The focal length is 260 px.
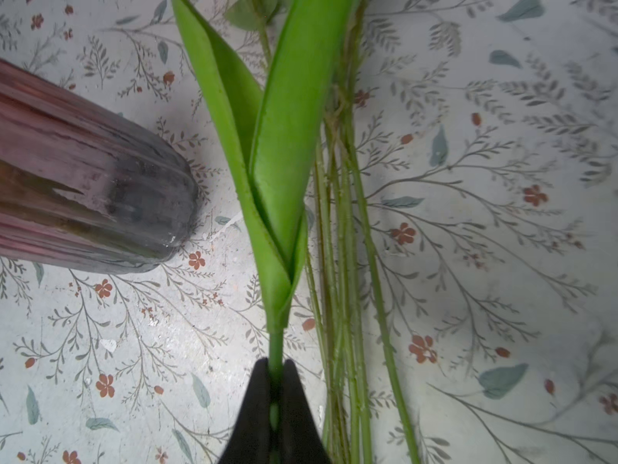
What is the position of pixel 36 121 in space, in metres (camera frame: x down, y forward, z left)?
(-0.041, 0.089, 0.109)

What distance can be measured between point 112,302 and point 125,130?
144 millimetres

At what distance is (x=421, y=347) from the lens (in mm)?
195

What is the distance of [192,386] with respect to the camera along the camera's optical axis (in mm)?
196

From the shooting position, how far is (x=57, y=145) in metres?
0.096

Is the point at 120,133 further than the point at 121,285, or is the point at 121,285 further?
the point at 121,285

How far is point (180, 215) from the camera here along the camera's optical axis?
0.582ft

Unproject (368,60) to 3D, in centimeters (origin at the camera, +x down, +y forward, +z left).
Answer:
(-13.0, 21.6, -4.7)

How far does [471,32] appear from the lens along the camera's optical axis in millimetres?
215

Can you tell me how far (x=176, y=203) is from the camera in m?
0.171

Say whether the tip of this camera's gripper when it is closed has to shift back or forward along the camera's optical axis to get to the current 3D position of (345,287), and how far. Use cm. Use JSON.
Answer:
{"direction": "forward", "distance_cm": 8.8}

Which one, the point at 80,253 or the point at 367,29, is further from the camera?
the point at 367,29

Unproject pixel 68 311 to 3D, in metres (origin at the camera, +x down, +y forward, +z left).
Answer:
(0.066, 0.204, 0.213)

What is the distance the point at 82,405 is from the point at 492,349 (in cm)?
31.7

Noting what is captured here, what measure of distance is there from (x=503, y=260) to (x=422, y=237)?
0.176ft

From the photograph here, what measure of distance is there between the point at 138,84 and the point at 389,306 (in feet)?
0.930

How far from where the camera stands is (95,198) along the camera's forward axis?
11.5 cm

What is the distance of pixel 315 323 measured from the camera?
0.197 metres

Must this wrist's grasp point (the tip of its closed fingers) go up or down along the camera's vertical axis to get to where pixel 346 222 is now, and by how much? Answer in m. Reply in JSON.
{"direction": "up", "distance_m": 0.055}

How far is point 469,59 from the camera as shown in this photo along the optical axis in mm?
213

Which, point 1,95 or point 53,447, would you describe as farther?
point 53,447

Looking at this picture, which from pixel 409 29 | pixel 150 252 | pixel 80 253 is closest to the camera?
pixel 80 253

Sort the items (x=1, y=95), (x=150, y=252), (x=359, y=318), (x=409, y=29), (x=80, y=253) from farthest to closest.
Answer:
(x=409, y=29) → (x=359, y=318) → (x=150, y=252) → (x=80, y=253) → (x=1, y=95)

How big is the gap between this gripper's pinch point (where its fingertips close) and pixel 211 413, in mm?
143

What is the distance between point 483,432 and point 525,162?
6.87 inches

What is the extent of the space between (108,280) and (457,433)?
0.285 m

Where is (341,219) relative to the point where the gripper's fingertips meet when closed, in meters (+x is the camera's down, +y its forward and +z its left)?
(-0.057, 0.095, -0.035)
